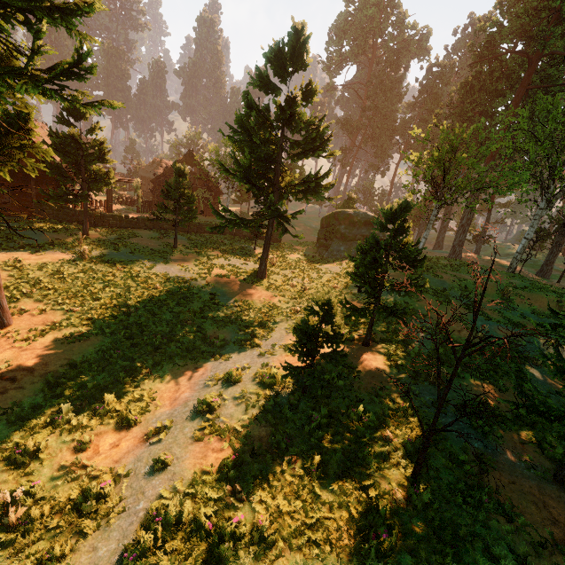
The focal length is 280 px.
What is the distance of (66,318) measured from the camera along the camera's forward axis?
12.5 metres

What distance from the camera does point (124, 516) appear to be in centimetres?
575

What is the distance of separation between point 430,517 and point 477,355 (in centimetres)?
914

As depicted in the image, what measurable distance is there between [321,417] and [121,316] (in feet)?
34.0

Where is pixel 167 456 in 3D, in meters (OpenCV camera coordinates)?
(-2.78, 4.19, 6.86)

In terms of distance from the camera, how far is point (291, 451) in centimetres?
714

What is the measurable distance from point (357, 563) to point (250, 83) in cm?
1884

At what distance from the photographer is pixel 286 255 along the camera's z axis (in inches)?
1078

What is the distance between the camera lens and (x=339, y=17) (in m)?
54.6

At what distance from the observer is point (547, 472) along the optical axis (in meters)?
7.49

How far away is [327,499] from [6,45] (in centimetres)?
1477

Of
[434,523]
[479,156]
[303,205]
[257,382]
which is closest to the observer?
[434,523]

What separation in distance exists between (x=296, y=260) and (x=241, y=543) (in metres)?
21.8

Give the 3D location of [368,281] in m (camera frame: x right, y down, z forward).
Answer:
(3.30, -0.04, 10.87)

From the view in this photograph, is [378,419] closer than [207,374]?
Yes

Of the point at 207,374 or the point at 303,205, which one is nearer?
the point at 207,374

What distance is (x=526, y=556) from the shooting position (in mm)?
5454

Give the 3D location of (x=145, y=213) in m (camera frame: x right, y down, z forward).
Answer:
(-15.80, -7.97, 32.67)

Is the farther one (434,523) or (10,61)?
(10,61)

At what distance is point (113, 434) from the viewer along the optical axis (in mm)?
7999

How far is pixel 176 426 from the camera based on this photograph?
805 cm

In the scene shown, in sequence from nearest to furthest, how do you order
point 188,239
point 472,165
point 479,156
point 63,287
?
point 63,287
point 472,165
point 188,239
point 479,156

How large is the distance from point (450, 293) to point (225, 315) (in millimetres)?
15088
